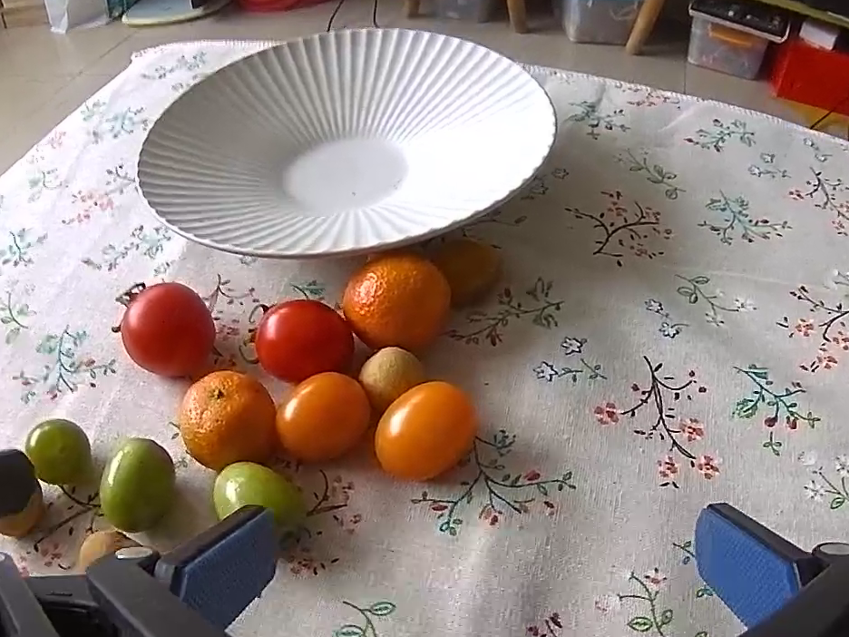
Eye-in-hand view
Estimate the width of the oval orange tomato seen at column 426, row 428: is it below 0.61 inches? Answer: no
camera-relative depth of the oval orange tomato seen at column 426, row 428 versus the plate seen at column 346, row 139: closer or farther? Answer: closer
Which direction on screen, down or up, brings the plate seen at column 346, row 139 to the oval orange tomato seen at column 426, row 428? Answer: down
